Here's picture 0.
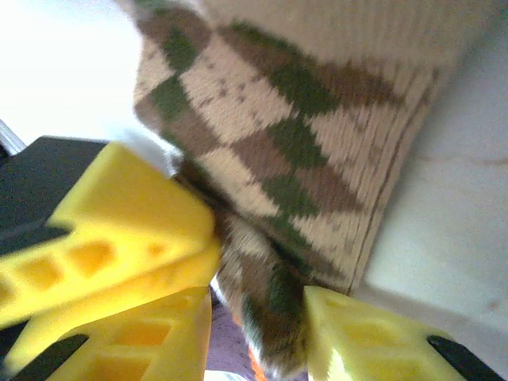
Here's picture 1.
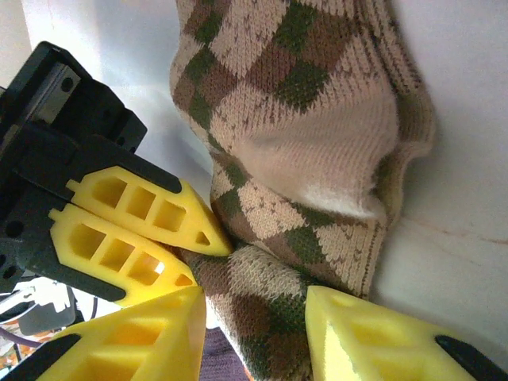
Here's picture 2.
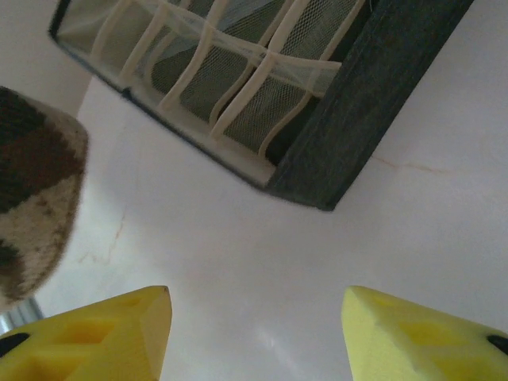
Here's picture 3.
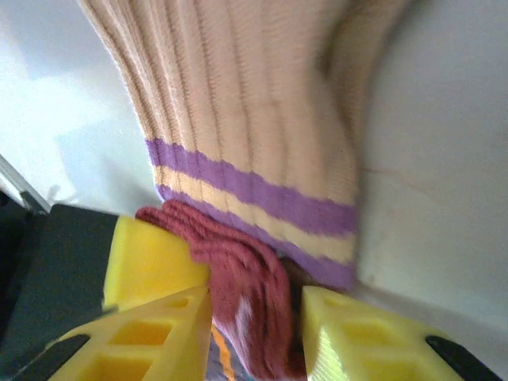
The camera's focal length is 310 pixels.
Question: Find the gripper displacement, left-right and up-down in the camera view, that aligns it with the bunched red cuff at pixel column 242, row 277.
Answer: left by 0.5cm, up by 0.2cm

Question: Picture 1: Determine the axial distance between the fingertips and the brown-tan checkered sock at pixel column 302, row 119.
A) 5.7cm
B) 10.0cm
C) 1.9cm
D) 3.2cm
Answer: C

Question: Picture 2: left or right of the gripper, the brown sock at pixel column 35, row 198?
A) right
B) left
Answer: B

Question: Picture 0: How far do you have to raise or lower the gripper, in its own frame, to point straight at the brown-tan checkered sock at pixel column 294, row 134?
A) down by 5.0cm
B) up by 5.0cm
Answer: B

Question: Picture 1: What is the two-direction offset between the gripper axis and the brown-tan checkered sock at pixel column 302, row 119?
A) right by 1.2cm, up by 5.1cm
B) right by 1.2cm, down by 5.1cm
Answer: A

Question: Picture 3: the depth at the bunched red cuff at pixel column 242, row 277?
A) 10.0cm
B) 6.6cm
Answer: A

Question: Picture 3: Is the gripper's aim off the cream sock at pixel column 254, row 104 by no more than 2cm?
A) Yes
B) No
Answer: B

